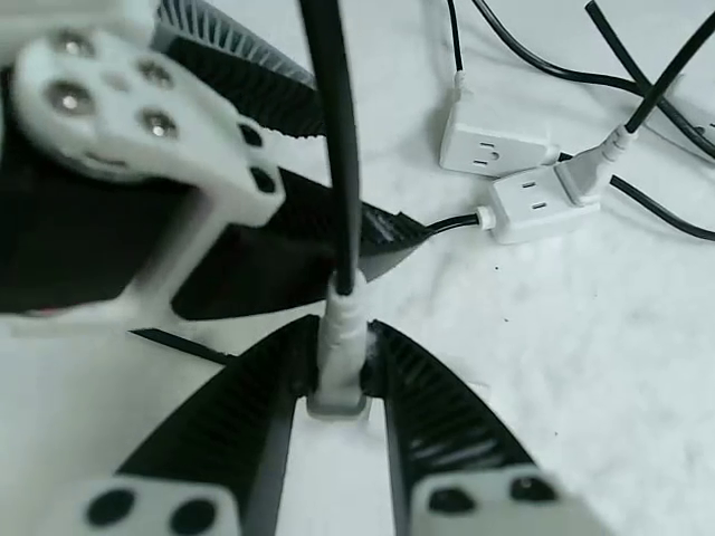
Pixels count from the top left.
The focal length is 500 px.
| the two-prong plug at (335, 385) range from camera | 12.5 centimeters. |
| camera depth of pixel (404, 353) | 12.0 centimeters. |
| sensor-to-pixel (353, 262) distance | 10.7 centimeters. |
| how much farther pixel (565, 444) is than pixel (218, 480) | 13.3 centimeters. |
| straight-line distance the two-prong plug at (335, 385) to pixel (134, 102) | 7.8 centimeters. |
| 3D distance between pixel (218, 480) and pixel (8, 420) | 17.8 centimeters. |
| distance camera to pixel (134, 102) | 7.5 centimeters. |
